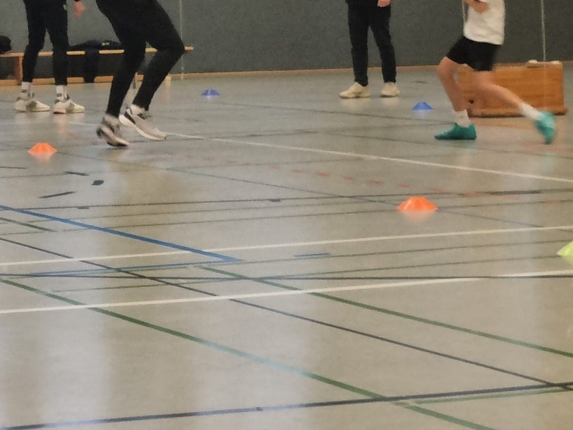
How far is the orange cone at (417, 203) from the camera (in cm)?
735.2
